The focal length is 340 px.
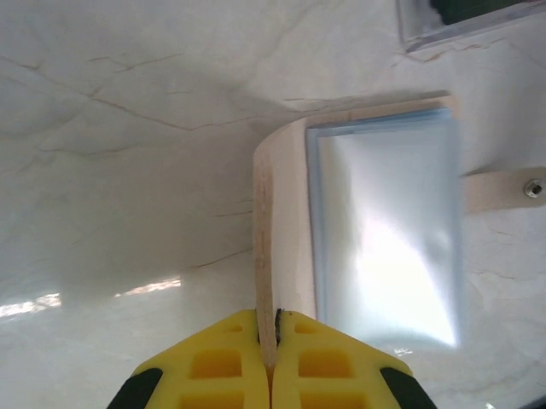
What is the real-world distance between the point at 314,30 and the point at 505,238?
16.6 centimetres

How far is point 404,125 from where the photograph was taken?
0.414 feet

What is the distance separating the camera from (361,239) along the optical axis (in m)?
0.13

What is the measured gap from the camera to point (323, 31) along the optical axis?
0.403 feet

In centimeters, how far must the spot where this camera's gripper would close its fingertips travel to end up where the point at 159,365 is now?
3.8

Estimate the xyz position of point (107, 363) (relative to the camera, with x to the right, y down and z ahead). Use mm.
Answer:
(-57, 56, 118)

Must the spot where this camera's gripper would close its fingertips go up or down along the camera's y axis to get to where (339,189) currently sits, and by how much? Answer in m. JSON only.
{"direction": "up", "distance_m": 0.041}

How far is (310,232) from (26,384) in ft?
0.36

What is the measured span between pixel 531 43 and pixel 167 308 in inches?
8.36

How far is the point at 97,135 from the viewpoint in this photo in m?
0.10

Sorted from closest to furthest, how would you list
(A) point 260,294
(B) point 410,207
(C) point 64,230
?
(A) point 260,294, (C) point 64,230, (B) point 410,207

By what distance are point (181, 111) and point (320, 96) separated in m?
0.05

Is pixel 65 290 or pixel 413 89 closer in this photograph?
pixel 65 290

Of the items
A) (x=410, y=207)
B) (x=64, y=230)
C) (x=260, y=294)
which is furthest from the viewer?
(x=410, y=207)

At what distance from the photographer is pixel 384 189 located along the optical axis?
0.13m

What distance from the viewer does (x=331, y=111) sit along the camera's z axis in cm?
13.2

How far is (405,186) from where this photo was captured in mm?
127

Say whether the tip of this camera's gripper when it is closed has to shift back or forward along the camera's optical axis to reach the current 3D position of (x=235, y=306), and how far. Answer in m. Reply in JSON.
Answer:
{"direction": "forward", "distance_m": 0.041}

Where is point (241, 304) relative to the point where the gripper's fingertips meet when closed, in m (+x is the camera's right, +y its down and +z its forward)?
(-0.011, 0.005, 0.042)

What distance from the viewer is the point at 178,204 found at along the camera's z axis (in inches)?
4.57

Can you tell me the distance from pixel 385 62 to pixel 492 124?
7.7 centimetres

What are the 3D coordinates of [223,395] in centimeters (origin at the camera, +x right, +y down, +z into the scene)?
(-0.7, 3.2, 5.6)

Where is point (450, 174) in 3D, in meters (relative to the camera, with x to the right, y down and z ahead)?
(0.071, -0.012, 0.130)

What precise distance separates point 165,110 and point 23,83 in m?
0.04

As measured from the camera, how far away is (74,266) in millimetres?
107

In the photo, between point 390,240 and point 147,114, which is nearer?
point 147,114

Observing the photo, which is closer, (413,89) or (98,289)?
(98,289)
